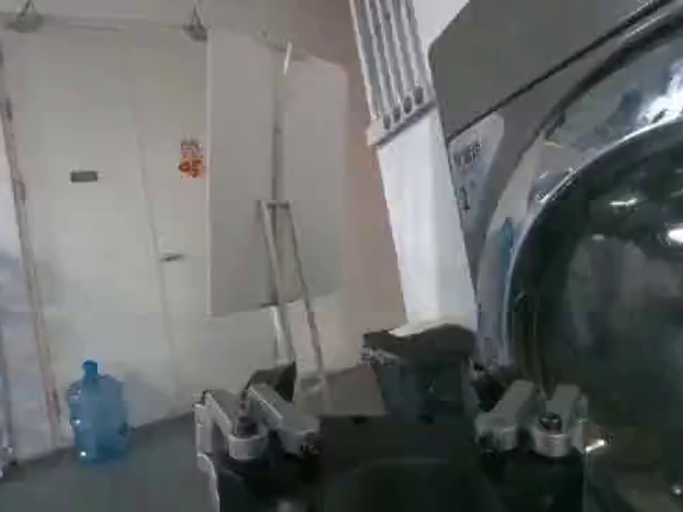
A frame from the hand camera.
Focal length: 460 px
Question: which one closer to camera, pixel column 237, row 164 or pixel column 95, row 352?
Answer: pixel column 237, row 164

Question: How far away does pixel column 74, row 376 sit from the point where this was shot? (in cm)
Answer: 285 cm

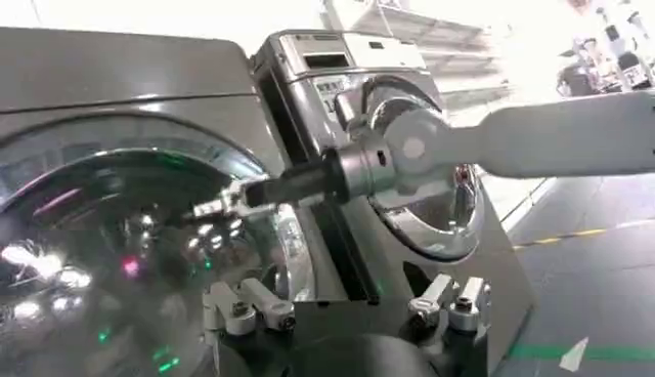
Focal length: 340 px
Question: which one closer to camera, pixel column 403, row 72 or pixel column 112, row 240?
Answer: pixel column 112, row 240

Question: How far away does pixel column 79, row 228 sit from the point where this was shot? (in cm)
Answer: 49 cm

